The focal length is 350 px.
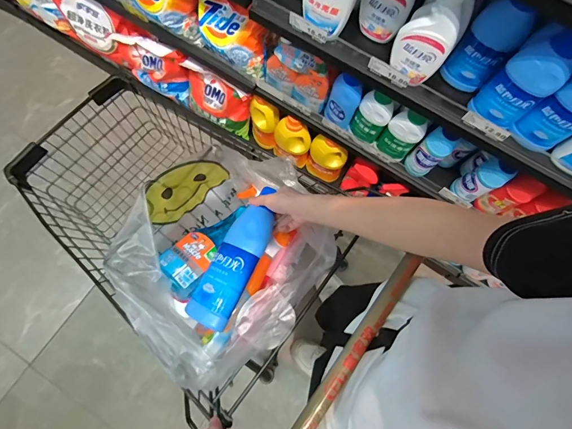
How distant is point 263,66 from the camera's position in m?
0.986

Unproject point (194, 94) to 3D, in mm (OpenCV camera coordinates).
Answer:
(-329, -438, 1265)

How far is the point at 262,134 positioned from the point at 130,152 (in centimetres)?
47.7

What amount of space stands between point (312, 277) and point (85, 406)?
1138mm

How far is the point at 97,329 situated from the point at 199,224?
0.937 meters

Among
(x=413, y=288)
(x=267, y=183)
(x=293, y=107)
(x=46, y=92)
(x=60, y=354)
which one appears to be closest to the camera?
(x=413, y=288)

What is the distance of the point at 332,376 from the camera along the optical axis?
492 mm

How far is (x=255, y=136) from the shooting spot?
134.2cm

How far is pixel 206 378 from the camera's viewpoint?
550 mm

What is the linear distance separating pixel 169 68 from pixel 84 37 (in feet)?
1.372

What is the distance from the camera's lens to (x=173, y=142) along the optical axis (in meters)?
1.046

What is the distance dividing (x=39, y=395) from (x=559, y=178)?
1.662 metres

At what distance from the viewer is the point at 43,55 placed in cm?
157.6

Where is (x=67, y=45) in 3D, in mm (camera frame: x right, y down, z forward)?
(-1001, -778, 1604)

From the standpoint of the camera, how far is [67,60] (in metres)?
1.582

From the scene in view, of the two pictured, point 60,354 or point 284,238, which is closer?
point 284,238

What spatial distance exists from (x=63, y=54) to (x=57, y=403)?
4.652 ft

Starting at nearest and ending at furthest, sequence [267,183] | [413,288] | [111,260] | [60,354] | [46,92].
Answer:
1. [413,288]
2. [111,260]
3. [267,183]
4. [60,354]
5. [46,92]

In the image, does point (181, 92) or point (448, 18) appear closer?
point (448, 18)

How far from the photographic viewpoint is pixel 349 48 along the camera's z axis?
0.698 meters

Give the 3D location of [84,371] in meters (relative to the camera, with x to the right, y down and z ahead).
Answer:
(-0.700, 0.542, 1.304)

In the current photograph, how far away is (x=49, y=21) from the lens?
1.397 meters

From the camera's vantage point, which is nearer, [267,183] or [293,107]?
[267,183]
